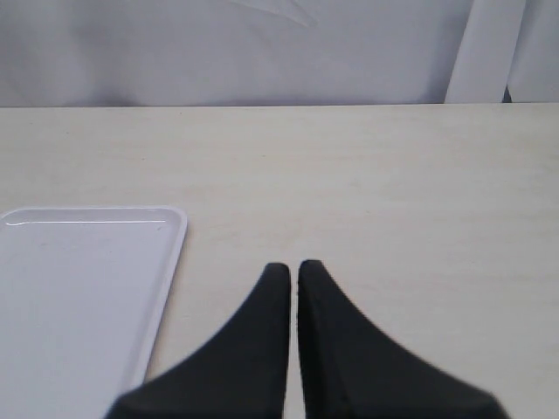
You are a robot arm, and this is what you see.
If I'm looking through this camera, how far away is the spot at (337, 355)? 6.9 centimetres
In this picture, how far from the camera is the spot at (372, 35)? 67.4 centimetres
How far is the spot at (454, 92) from me, looking through this camera? 70.7 centimetres
Depth of the spot at (100, 384) from the viewer? 30.1 centimetres
Depth of the spot at (94, 318) from the viewer? 34.8 centimetres
